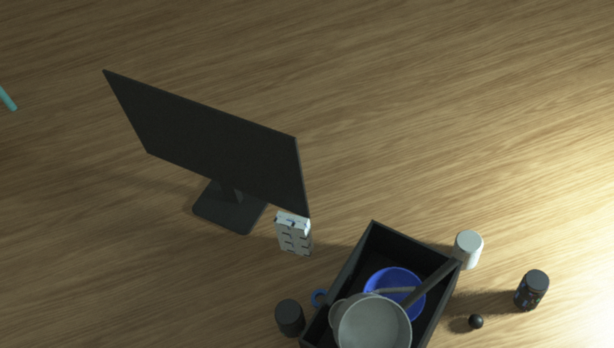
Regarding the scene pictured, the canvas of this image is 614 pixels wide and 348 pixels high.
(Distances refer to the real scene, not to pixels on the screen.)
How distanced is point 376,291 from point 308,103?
0.807 meters

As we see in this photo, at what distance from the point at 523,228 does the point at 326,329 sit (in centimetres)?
64.9

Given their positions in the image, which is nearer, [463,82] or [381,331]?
[381,331]

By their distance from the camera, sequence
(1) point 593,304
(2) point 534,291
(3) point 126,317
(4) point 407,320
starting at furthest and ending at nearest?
(3) point 126,317
(1) point 593,304
(2) point 534,291
(4) point 407,320

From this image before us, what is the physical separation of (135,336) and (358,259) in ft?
2.173

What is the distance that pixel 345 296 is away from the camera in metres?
1.538

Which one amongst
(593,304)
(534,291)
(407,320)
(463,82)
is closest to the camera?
(407,320)

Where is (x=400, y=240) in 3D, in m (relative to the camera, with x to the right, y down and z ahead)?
(0.250, 0.178, 1.470)

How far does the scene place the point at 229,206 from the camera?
174.1 cm

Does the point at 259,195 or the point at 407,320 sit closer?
the point at 407,320

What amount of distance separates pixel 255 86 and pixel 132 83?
676mm

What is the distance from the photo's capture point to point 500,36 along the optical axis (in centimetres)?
207.8

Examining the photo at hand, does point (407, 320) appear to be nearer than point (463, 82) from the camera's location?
Yes

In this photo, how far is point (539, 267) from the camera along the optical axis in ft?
5.046

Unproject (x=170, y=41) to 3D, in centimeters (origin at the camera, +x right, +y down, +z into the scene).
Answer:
(-55.9, -54.1, 224.1)

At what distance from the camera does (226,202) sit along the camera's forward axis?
5.741ft

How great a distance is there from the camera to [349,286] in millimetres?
1529

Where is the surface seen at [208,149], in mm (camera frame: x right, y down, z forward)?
(-272, -67, 1518)

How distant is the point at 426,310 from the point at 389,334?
0.680 feet

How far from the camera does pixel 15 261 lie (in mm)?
1710

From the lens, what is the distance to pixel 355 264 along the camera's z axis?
1.484 m

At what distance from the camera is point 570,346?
4.620 ft

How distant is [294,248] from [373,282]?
0.902ft
